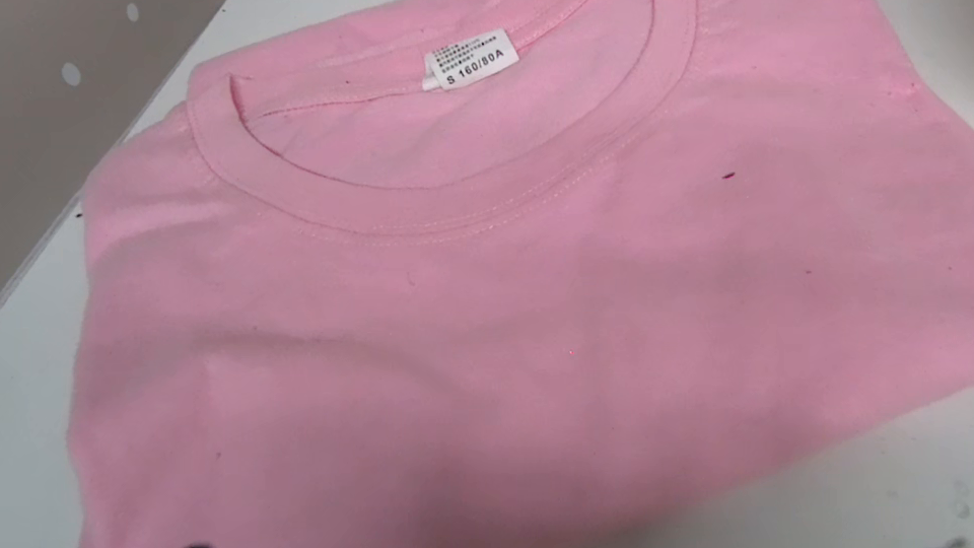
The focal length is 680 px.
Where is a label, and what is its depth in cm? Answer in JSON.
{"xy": [484, 56], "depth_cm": 25.8}
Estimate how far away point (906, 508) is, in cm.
16.0
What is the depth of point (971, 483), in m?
0.161
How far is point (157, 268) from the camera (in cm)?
21.7
